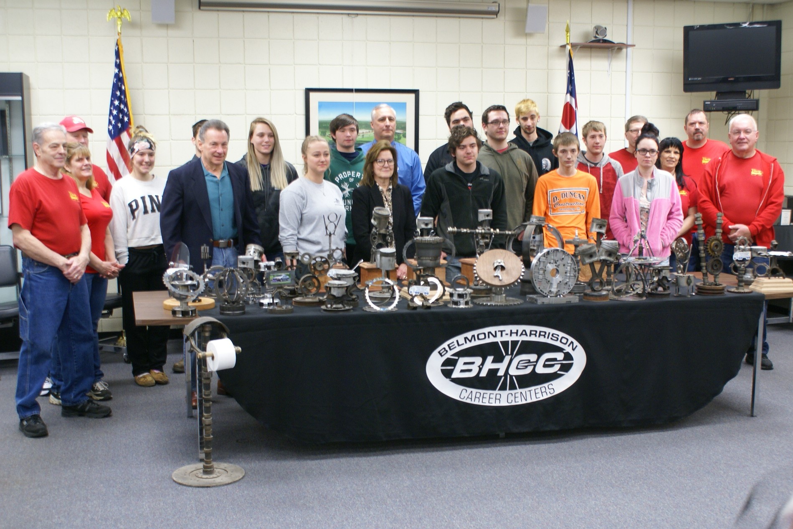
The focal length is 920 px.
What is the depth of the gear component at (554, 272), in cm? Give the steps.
Edge pixels: (554, 247), (554, 296)
Physical size ≈ 27.8 cm
Apparent size = 296 - 247 = 49 px
Distance from the camera = focal length · physical size / apparent size = 920 · 27.8 / 49 = 522.0 cm
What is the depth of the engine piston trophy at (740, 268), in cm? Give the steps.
Edge pixels: (739, 236), (739, 293)
Physical size ≈ 32.5 cm
Apparent size = 293 - 236 = 57 px
Distance from the camera = focal length · physical size / apparent size = 920 · 32.5 / 57 = 524.6 cm
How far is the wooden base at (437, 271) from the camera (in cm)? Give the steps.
Edge pixels: (406, 261), (446, 263)
Physical size ≈ 24.5 cm
Apparent size = √((446 - 406)² + (263 - 261)²) = 40 px
Distance from the camera = focal length · physical size / apparent size = 920 · 24.5 / 40 = 563.5 cm
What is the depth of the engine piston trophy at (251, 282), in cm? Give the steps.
Edge pixels: (247, 255), (252, 303)
Physical size ≈ 27.5 cm
Apparent size = √((252 - 247)² + (303 - 255)²) = 48 px
Distance from the camera = focal length · physical size / apparent size = 920 · 27.5 / 48 = 527.1 cm
